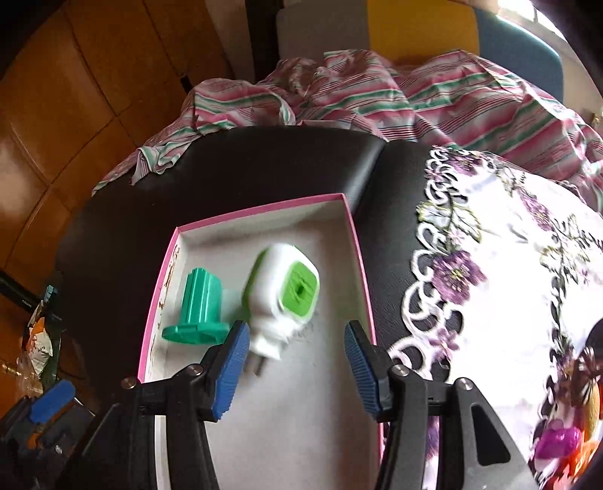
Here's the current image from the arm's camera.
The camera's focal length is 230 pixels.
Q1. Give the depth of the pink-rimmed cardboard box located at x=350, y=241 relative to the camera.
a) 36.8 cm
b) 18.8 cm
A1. b

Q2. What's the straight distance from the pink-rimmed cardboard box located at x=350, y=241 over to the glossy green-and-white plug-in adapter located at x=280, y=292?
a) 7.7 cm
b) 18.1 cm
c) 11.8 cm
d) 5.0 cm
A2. a

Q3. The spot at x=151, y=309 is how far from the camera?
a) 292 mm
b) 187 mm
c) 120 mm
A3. b

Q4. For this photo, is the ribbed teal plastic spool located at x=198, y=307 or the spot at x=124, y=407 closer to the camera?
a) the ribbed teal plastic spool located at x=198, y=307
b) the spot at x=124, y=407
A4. b

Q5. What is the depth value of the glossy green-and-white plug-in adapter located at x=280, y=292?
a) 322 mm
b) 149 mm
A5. b

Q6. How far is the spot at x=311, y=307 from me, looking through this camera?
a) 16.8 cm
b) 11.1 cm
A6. a

